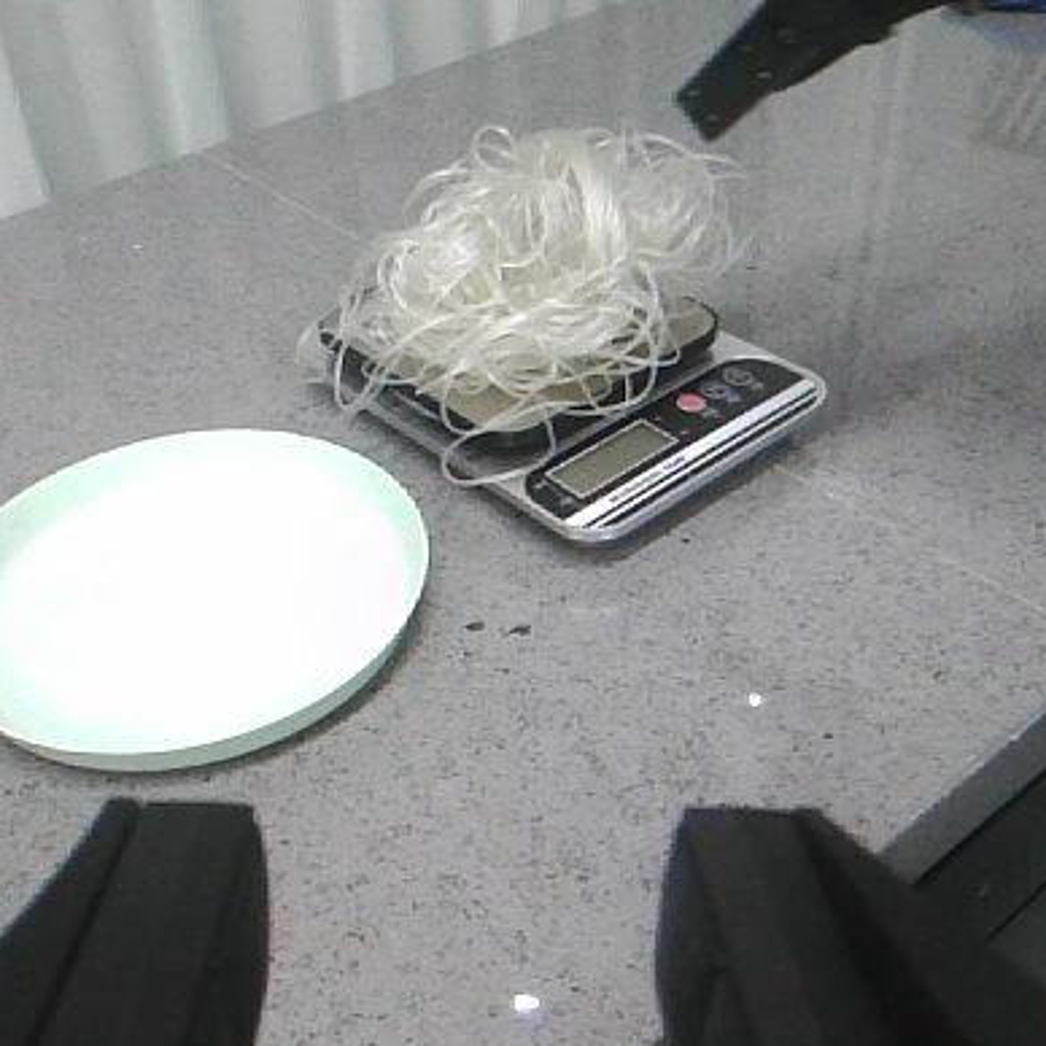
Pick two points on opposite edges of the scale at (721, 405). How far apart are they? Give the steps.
Physical size ~ 15.8 cm
Opposite edges: (460, 471), (821, 382)
Size in the image = sqrt((821 - 460)**2 + (471 - 382)**2) = 372 px
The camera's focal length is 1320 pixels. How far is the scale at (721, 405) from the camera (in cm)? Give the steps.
Distance = focal length * physical size / size in the image = 1320 * 15.8 / 372 = 56.1 cm
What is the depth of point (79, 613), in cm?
49.9
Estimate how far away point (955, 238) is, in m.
0.689
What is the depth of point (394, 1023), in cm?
36.6
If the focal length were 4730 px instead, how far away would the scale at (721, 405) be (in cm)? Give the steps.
Distance = focal length * physical size / size in the image = 4730 * 15.8 / 372 = 200.9 cm
